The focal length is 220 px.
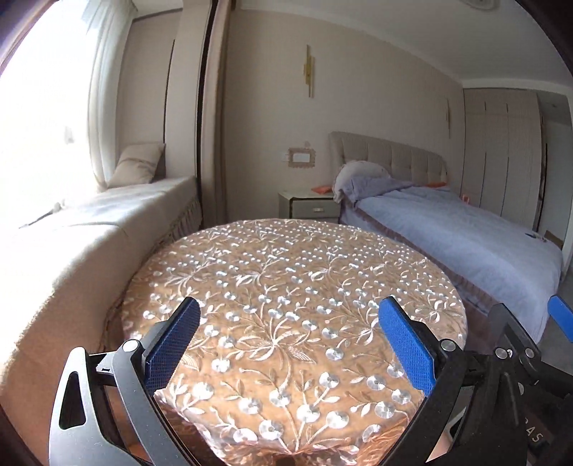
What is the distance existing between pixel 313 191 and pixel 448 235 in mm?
1361

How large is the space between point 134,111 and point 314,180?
1810 mm

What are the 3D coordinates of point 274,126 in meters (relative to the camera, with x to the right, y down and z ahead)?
(-0.118, -1.058, 1.864)

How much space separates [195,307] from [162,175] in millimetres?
1665

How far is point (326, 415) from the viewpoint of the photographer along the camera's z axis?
0.177 meters

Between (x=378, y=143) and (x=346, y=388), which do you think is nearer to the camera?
(x=346, y=388)

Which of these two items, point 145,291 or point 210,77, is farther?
point 210,77

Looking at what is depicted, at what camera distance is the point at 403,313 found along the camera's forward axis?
8.9 centimetres

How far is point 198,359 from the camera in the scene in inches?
9.55

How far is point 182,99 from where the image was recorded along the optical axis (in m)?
1.240

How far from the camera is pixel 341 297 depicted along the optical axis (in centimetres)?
38.9

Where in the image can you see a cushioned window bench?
(89, 229)

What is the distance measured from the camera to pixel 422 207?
4.574ft

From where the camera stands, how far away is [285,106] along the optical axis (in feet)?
5.946

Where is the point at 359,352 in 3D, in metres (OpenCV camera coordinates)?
(0.100, 0.155, 0.265)

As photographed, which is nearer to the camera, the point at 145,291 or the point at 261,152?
the point at 145,291

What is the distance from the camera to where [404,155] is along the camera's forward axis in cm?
222.6

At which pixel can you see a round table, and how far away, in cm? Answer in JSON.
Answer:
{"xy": [286, 286], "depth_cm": 41.7}

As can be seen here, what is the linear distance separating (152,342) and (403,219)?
1.421m
